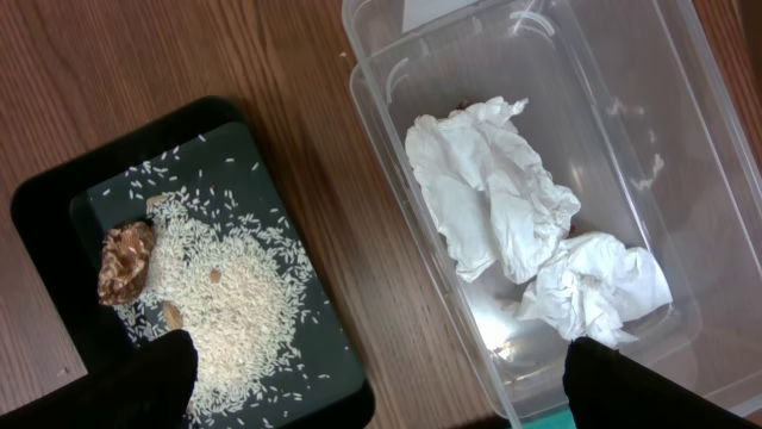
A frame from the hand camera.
What left-right shift would put the TCP in line with the black tray located at <64, 215>?
Left: 25.9 cm.

How far should I advance the hand so its fingertips are level with the black tray located at <64, 215>?
About 20.9 cm.

